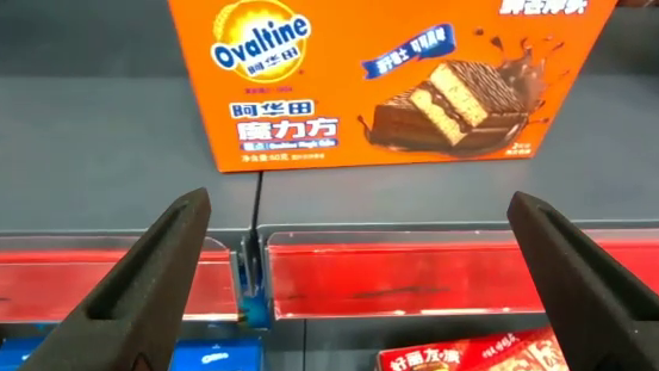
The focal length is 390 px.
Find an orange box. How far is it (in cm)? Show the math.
Location: (348, 82)
Edges: (193, 85), (570, 85)
Apparent size = 570 - 193 = 377 px
True size ≈ 17.9 cm
Depth = focal length · true size / apparent size = 390 · 17.9 / 377 = 18.5 cm
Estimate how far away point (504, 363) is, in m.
0.44
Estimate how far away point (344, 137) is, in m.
0.20
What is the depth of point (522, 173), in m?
0.22
